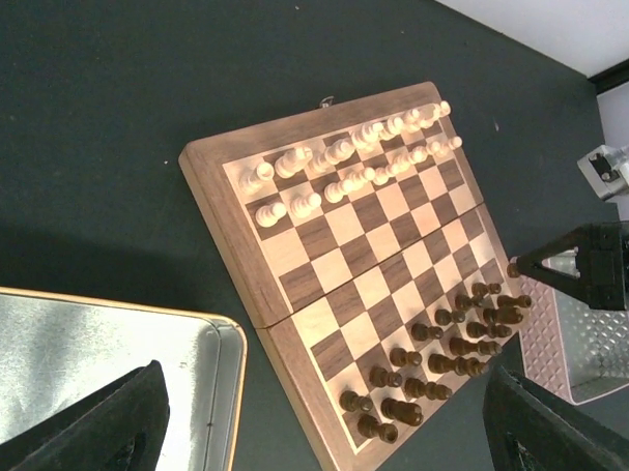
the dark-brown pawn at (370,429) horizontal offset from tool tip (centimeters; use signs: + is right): +3
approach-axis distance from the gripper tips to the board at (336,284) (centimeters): 21
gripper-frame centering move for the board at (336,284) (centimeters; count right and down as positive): +1, +9
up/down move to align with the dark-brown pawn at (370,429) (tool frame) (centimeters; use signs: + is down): +19
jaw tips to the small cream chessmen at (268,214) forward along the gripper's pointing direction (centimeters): 20
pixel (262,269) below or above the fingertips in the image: above
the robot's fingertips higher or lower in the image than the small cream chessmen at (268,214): lower
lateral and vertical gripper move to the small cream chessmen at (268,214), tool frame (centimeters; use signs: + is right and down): -4, +3
